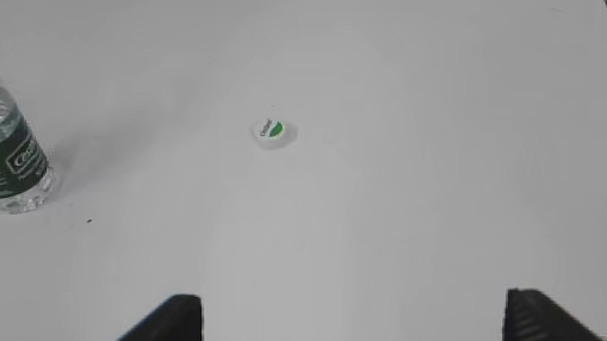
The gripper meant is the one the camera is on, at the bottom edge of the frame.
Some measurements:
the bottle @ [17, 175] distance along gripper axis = 33.3 cm
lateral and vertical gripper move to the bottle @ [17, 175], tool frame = 25.5 cm left and 8.8 cm down
